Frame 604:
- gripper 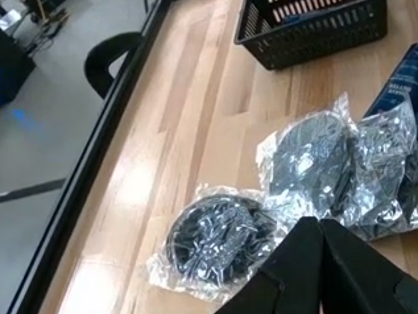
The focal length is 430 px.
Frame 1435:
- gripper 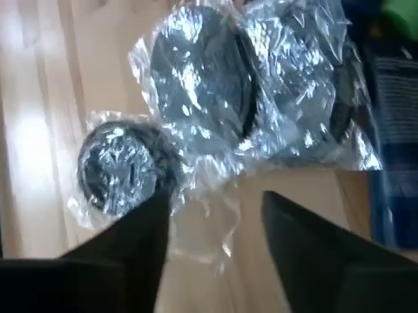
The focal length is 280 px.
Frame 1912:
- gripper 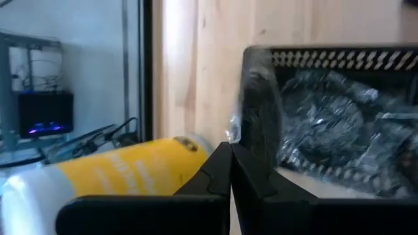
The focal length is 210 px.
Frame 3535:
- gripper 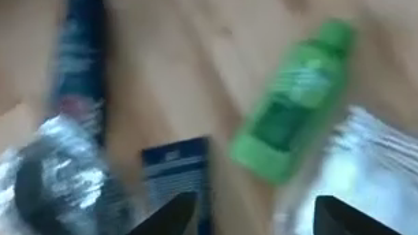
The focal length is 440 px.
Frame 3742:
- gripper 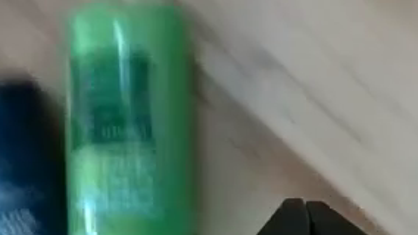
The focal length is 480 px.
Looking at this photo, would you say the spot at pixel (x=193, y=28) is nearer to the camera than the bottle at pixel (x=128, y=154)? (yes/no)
no
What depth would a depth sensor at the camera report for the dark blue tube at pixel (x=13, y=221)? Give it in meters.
about 0.154 meters
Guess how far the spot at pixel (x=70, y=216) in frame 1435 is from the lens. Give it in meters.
about 0.244 meters
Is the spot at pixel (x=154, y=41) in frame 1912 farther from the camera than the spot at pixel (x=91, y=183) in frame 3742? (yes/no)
yes
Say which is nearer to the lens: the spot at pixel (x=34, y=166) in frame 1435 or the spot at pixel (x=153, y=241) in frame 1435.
the spot at pixel (x=153, y=241) in frame 1435
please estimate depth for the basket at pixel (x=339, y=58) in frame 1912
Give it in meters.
about 0.174 meters
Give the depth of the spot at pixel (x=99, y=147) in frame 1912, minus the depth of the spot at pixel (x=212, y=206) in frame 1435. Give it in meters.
1.442 meters
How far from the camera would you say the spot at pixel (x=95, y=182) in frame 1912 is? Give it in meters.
about 0.184 meters
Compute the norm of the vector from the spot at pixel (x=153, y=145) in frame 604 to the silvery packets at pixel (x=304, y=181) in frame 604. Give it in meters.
about 0.219 meters
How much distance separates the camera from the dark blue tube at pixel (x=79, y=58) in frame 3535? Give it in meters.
about 0.280 meters
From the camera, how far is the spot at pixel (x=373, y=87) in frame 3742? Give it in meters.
about 0.150 meters
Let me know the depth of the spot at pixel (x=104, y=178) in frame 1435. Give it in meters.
about 0.213 meters
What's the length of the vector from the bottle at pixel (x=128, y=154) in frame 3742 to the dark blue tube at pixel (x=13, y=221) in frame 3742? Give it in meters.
about 0.044 meters
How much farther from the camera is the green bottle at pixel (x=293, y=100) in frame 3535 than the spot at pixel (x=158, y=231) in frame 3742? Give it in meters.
0.104 meters
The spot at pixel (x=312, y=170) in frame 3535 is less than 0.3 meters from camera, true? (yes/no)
yes
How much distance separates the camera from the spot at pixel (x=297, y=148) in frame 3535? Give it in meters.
about 0.249 meters
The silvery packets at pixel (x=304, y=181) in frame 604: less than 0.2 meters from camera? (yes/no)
no
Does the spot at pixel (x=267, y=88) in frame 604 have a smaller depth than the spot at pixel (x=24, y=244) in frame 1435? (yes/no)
no
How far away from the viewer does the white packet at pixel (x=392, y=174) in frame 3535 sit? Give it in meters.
about 0.241 meters
